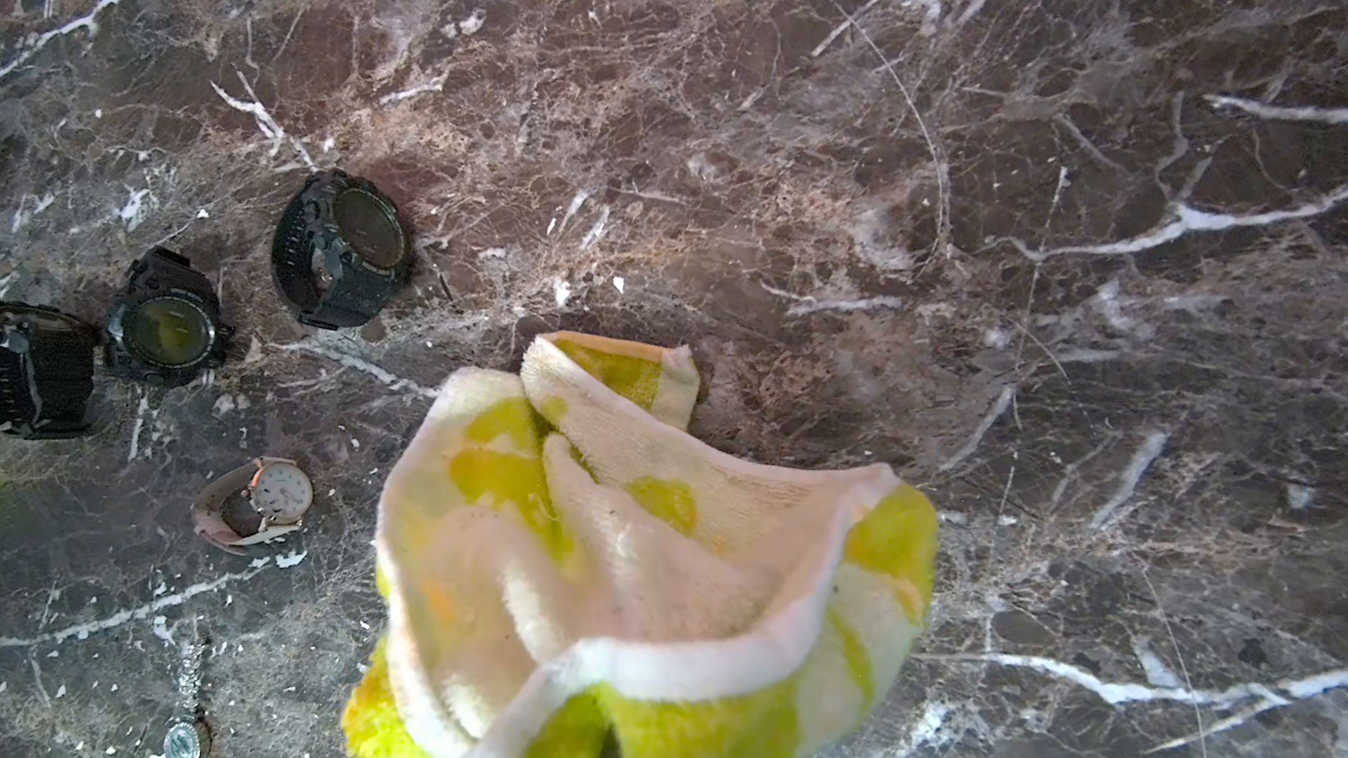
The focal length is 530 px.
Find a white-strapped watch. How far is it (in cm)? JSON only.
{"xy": [224, 507], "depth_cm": 31.2}
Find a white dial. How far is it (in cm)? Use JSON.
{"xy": [282, 488], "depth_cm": 28.3}
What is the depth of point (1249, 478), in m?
0.20
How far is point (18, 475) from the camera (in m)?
0.36
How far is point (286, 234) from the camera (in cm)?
29.9
